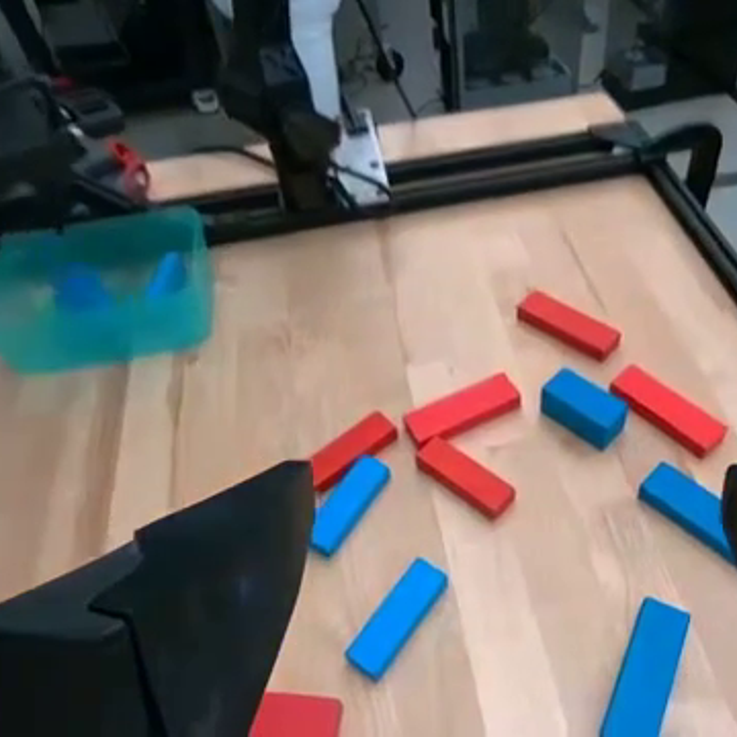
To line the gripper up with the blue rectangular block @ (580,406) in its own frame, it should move 7.5 cm to the right and 14.1 cm down.
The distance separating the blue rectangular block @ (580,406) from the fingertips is 39.1 cm.
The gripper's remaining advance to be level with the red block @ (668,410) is 36.6 cm.
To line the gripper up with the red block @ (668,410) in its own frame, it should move 14.4 cm to the right and 14.9 cm down.
